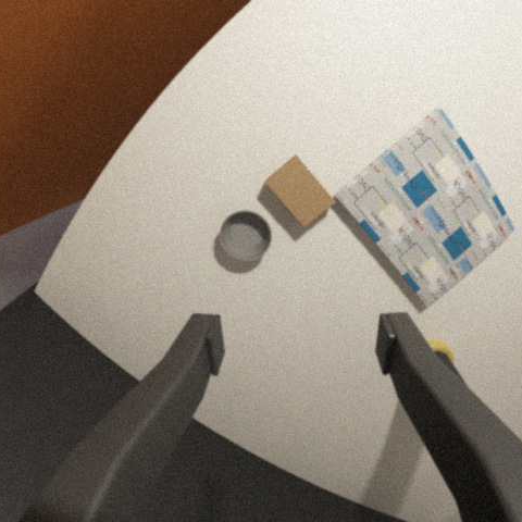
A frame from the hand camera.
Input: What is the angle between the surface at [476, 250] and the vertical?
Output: 90°
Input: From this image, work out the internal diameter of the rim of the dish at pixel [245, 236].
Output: 6.2 cm
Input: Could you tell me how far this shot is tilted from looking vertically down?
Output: 21°
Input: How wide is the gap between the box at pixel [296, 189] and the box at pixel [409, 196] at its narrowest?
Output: 0.5 cm
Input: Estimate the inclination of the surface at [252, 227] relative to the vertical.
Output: 90°
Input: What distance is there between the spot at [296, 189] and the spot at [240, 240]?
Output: 10.4 cm
